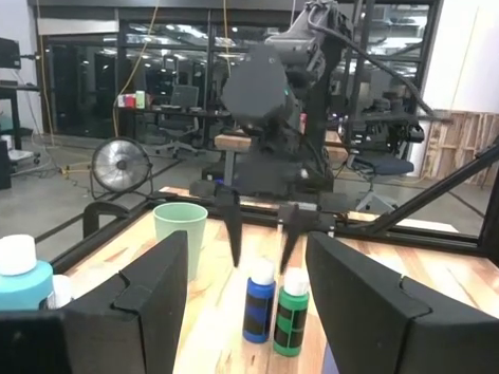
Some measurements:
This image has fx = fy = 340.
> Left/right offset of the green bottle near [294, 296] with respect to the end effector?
Right 64 mm
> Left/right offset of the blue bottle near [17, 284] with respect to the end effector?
Left 168 mm
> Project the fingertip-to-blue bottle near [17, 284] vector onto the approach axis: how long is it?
119 mm
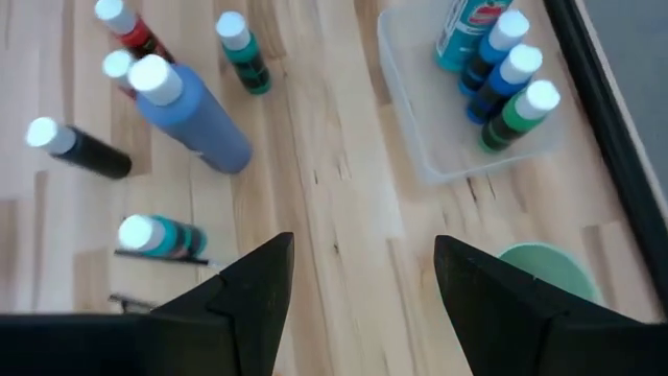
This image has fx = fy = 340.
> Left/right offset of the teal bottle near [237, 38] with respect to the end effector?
Left 100 mm
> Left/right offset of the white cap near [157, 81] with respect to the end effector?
Left 128 mm
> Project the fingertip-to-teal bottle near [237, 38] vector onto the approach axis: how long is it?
238 mm
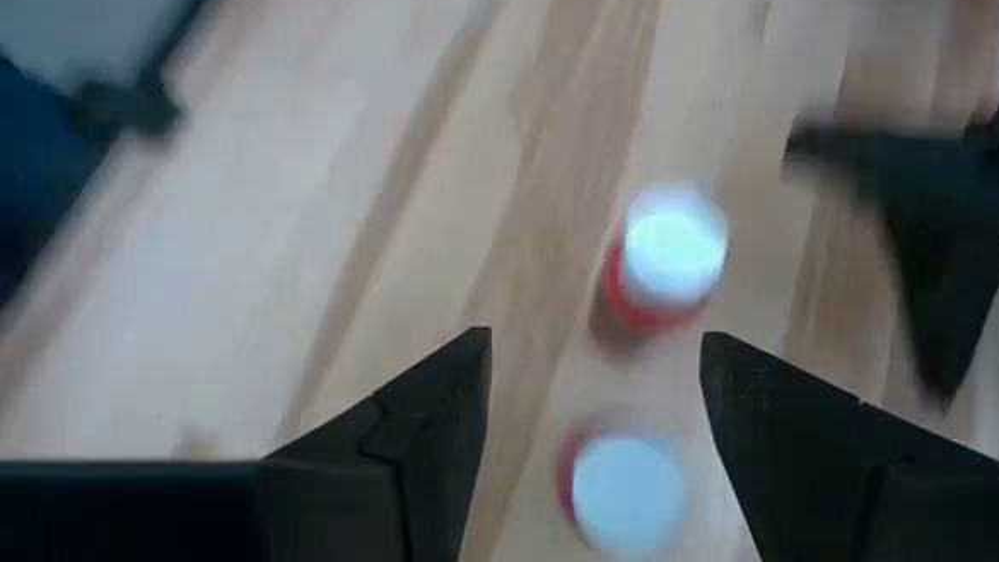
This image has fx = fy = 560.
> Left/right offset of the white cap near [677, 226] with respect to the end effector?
Right 24 mm
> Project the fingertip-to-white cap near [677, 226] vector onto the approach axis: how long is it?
47 mm
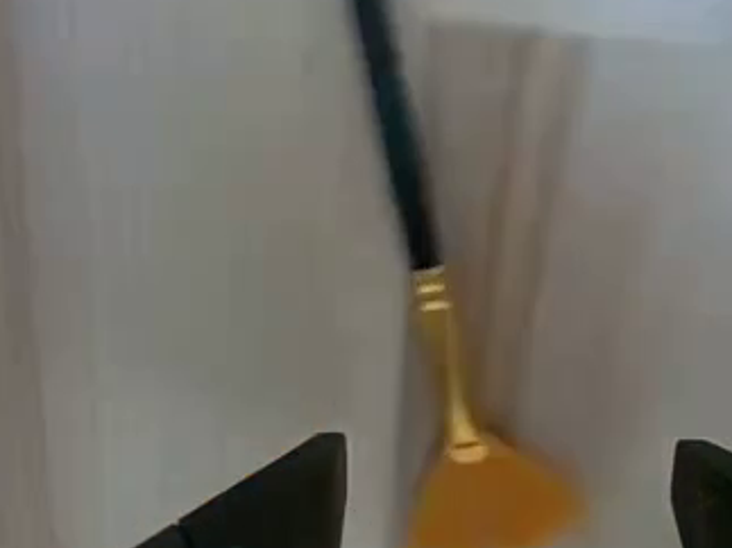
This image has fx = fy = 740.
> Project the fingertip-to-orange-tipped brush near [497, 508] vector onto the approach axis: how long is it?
15 mm
